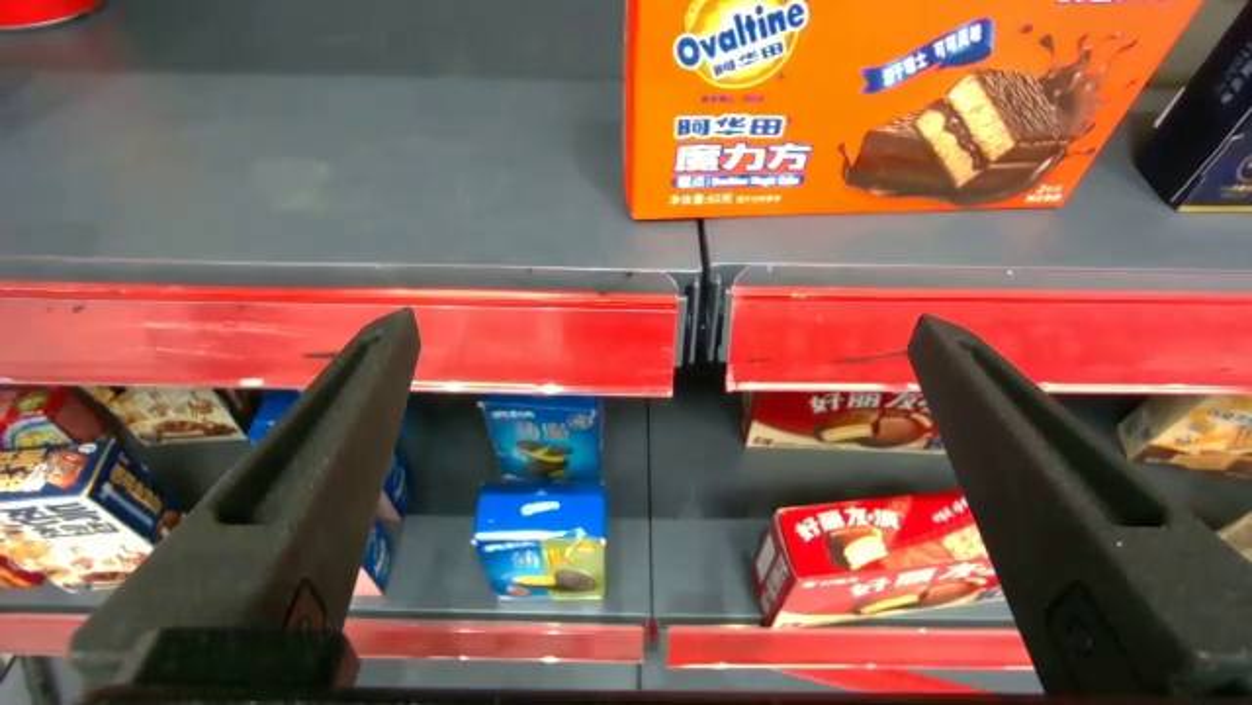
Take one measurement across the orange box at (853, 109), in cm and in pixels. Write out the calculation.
Physical size ≈ 17.6 cm
Edges: (626, 109), (1125, 109)
Size in the image = 1125 - 626 = 499 px
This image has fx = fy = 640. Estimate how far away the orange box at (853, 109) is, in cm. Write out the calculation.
Depth = focal length · physical size / size in the image = 640 · 17.6 / 499 = 22.6 cm
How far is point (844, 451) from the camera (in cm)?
63.2
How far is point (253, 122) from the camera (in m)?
0.297
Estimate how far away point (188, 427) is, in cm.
62.3
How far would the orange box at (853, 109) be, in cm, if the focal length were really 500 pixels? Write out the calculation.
Depth = focal length · physical size / size in the image = 500 · 17.6 / 499 = 17.6 cm
